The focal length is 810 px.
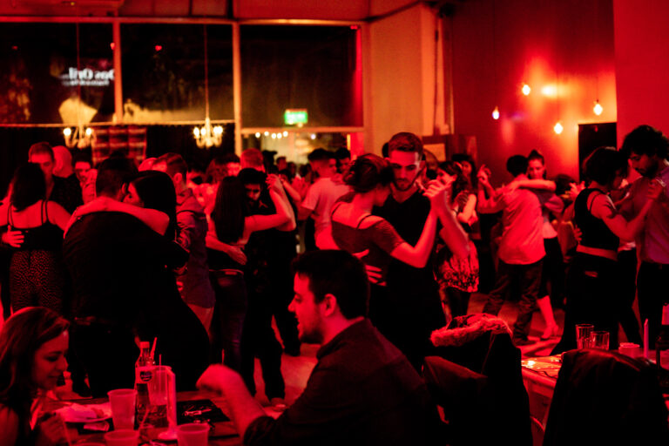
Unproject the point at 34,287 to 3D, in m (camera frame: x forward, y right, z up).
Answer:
(5.49, -2.03, -0.44)

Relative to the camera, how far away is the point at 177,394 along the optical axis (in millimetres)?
3078

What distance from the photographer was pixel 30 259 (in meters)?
5.47

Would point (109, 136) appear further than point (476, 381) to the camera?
Yes

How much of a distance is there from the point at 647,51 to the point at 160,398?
546 cm

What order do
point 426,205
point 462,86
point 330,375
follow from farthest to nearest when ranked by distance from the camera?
point 462,86, point 426,205, point 330,375

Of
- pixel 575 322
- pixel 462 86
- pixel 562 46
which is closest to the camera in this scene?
pixel 575 322

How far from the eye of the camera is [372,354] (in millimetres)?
2230

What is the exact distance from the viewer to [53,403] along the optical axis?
2889 mm

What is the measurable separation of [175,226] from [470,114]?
8.26 m

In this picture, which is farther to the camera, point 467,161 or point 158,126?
point 158,126

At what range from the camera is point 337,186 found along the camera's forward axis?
7.27m

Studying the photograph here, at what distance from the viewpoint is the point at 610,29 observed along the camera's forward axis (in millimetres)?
9039

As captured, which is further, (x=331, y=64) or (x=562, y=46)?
(x=331, y=64)

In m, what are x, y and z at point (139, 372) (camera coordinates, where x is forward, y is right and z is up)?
(2.77, -0.66, -0.51)

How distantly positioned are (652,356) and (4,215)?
172 inches

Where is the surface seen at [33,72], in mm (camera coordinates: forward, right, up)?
(12148, -4495, 2244)

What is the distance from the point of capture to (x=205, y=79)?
501 inches

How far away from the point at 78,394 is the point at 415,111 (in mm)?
7635

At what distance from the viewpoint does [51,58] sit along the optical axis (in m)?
12.2

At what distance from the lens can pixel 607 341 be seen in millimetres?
3275

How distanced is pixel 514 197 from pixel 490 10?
4818 mm

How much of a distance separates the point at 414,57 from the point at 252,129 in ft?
9.19
